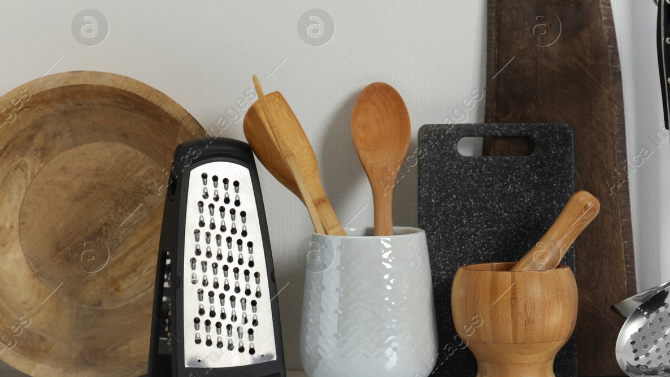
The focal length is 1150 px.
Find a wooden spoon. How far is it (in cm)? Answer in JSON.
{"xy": [299, 160], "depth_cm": 102.0}
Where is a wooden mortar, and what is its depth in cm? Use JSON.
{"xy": [514, 328], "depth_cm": 94.4}
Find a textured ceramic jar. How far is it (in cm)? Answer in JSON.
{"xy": [369, 313], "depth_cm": 96.9}
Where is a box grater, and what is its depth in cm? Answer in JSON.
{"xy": [214, 280], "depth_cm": 98.8}
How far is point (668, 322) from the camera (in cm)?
96.6
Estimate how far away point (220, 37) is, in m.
1.120
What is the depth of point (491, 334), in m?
0.950
